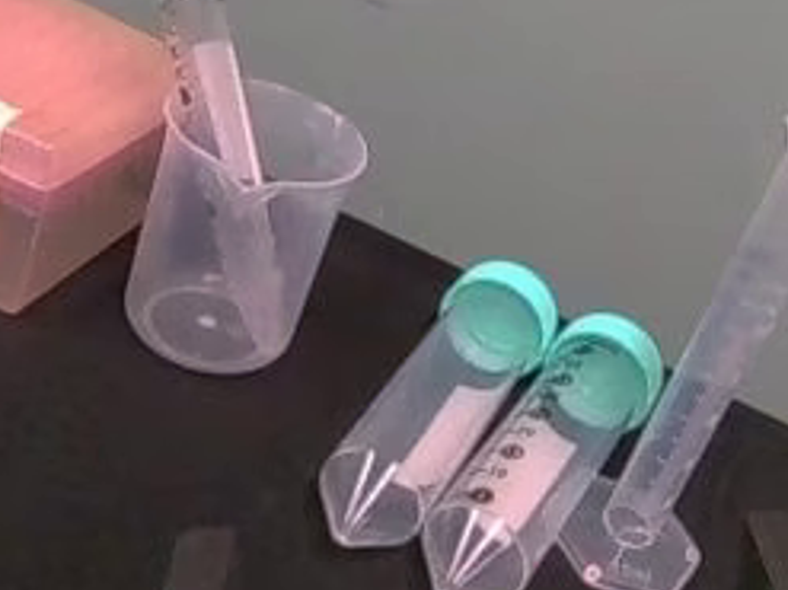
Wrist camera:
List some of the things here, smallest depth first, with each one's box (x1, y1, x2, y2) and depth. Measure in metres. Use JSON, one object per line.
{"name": "clear plastic beaker", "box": [124, 80, 367, 376], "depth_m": 0.340}
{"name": "clear graduated cylinder", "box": [319, 262, 558, 549], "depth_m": 0.379}

